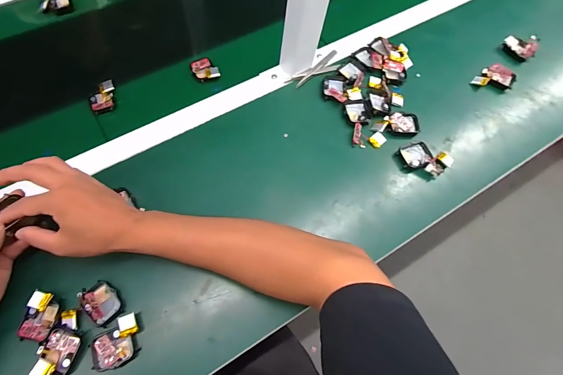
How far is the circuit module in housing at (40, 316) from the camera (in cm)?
34.1
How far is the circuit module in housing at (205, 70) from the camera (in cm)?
50.2
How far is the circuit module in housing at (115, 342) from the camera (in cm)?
32.9
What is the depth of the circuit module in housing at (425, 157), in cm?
44.3
